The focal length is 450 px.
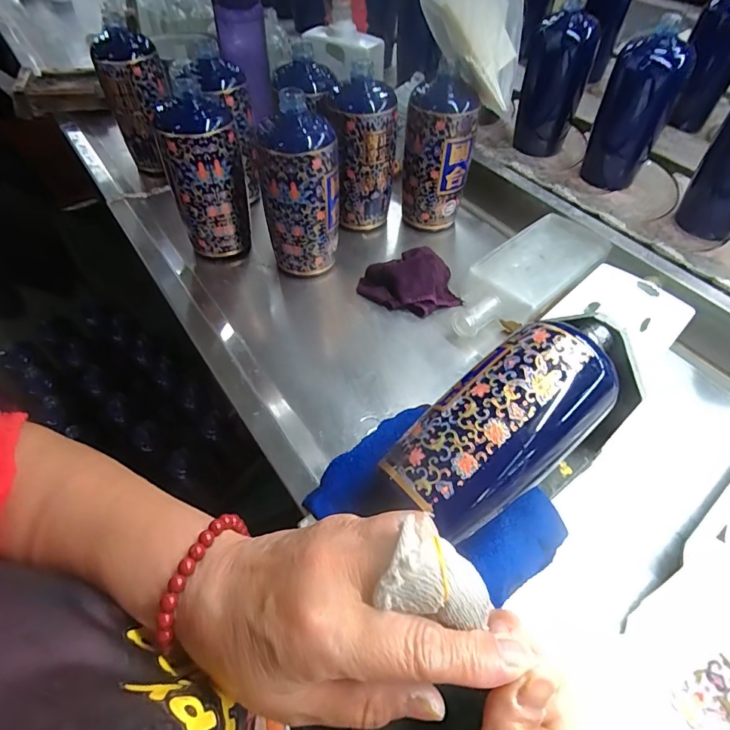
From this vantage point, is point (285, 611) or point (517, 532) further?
point (517, 532)

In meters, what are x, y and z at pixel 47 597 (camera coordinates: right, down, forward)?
(-0.143, 0.105, 0.204)

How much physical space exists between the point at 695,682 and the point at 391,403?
0.289 meters

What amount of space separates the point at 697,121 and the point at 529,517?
0.778 meters

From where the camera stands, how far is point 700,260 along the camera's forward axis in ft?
1.777

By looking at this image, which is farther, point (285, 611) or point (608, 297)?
point (608, 297)

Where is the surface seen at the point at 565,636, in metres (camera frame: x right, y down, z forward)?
(0.137, 0.186, 0.312)

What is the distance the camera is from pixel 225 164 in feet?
1.582

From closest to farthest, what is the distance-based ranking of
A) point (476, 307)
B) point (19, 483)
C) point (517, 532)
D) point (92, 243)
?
1. point (19, 483)
2. point (517, 532)
3. point (476, 307)
4. point (92, 243)

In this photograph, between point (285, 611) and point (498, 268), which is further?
point (498, 268)

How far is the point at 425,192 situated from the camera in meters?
0.571

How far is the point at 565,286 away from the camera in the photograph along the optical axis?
0.492 meters

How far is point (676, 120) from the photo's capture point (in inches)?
28.97

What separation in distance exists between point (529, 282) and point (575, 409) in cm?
23.2

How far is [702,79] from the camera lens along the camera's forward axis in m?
0.689

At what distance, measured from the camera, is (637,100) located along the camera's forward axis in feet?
1.872

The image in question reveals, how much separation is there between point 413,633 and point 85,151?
2.735 feet

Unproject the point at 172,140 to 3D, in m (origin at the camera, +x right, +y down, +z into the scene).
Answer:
(-0.192, -0.224, 0.453)

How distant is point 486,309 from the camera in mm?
477

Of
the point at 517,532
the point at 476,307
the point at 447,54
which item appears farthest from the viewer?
the point at 447,54

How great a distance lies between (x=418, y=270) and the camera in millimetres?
509

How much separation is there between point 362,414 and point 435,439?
0.491 feet

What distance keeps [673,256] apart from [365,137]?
1.274ft
